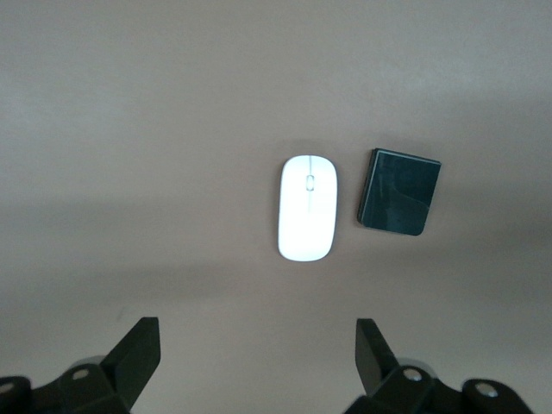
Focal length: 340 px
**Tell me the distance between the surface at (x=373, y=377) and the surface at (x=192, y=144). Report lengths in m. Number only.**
0.28

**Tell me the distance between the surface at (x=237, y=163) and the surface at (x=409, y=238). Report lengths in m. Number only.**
0.21

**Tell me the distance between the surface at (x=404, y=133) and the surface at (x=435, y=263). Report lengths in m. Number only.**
0.15

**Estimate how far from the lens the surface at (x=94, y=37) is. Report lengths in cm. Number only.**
32

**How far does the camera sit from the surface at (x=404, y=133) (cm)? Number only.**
36

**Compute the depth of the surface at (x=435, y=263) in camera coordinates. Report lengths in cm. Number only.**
39

